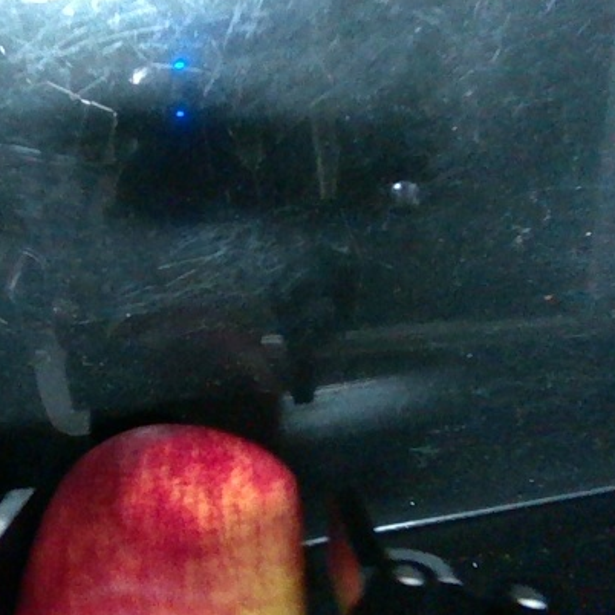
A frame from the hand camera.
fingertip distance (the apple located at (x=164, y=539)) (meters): 0.035
